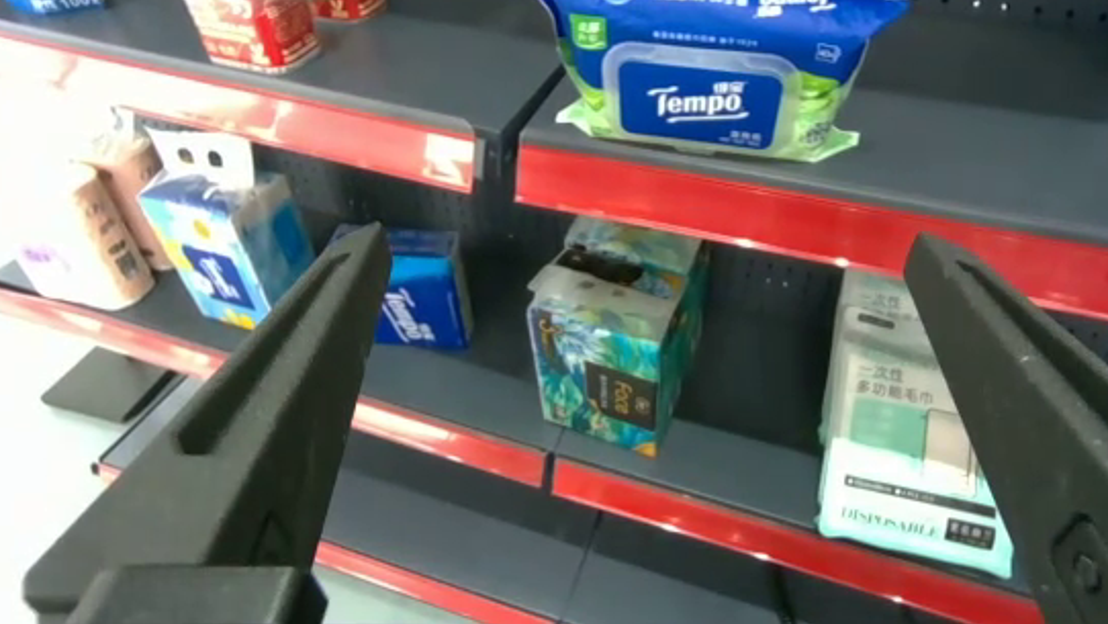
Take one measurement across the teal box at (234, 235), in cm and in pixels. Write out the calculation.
True span ≈ 15.4 cm
Edge pixels: (176, 267), (293, 203)
Span in pixels = sqrt((293 - 176)^2 + (267 - 203)^2) = 133 px
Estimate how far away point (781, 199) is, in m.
0.396
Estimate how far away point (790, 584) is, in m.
0.924
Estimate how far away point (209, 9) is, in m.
0.471
